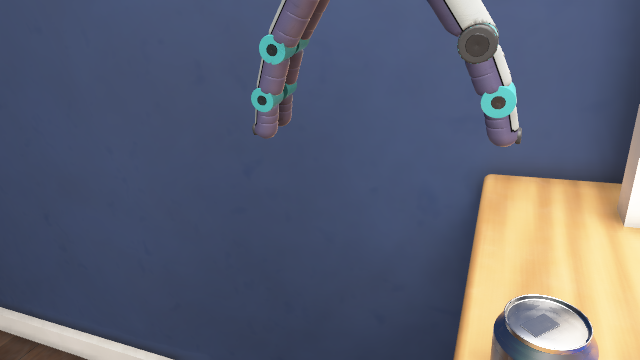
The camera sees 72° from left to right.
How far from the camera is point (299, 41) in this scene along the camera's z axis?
233 millimetres

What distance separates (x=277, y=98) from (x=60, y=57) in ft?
3.382

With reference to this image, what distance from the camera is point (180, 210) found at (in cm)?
109.7

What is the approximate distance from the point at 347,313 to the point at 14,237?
1174 millimetres

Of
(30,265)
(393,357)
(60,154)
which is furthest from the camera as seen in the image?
(30,265)

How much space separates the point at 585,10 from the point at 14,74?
1.272 metres

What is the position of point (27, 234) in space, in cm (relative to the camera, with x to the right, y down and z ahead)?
(-95.0, 17.7, 141.9)

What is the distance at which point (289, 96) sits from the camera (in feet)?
0.841

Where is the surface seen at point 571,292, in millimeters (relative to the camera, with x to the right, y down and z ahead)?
(266, 119, 463)

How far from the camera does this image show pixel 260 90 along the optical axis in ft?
0.766

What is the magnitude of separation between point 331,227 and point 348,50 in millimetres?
372

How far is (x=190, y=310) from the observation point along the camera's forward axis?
1.250 meters

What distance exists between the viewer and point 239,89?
34.91 inches

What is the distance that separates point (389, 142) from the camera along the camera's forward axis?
2.653ft

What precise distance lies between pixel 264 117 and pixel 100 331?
154.5cm

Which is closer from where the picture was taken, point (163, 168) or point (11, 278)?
point (163, 168)

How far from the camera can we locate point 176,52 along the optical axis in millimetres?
909

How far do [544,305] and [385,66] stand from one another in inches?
20.49

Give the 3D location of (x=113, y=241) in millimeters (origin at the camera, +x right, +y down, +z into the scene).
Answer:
(-594, 177, 1257)

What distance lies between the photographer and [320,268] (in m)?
0.998

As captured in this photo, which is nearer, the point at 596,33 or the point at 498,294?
the point at 498,294

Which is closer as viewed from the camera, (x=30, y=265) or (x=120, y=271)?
(x=120, y=271)

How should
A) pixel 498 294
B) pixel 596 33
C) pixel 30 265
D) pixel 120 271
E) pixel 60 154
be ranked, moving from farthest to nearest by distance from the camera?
1. pixel 30 265
2. pixel 120 271
3. pixel 60 154
4. pixel 596 33
5. pixel 498 294
